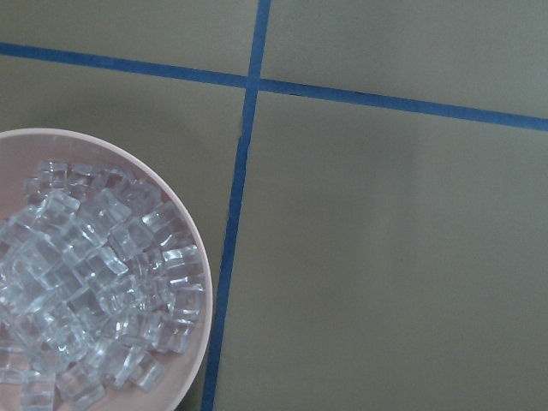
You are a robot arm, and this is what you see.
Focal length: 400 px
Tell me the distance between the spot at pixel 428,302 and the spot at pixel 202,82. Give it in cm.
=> They're about 26.1 cm apart.
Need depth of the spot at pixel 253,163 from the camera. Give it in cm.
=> Around 32.7 cm.
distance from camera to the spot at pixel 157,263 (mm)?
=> Estimated at 273 mm.
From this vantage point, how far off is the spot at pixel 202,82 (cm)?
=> The depth is 32.6 cm.
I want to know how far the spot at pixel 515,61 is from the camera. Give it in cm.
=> Maybe 33.0 cm.
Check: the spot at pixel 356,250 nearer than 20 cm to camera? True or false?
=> False
